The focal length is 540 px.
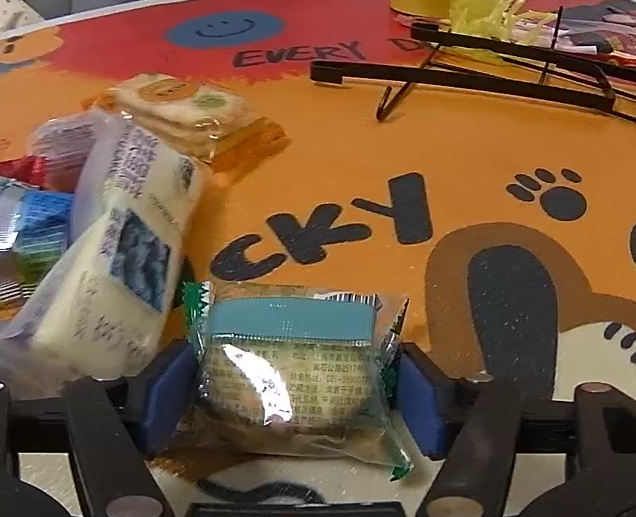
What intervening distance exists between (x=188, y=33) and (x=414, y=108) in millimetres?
207

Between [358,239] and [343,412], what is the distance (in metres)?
0.10

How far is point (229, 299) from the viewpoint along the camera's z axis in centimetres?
14.1

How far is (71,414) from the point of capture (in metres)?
0.08

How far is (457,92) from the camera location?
318mm

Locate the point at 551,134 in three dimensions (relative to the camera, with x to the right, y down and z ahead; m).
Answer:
(0.132, -0.068, 0.283)

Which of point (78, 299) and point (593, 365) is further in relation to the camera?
point (593, 365)

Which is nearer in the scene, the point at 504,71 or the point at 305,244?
the point at 305,244

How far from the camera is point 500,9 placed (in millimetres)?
349

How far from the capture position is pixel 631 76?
0.33 metres

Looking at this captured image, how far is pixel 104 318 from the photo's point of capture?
14.4 centimetres

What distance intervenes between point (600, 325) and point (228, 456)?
138 millimetres

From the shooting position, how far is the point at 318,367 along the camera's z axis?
12.9cm

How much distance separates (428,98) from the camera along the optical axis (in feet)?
1.01

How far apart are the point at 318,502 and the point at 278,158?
0.560 ft

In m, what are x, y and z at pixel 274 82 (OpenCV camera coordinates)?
(-0.027, -0.109, 0.326)

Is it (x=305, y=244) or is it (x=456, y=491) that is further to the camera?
(x=305, y=244)
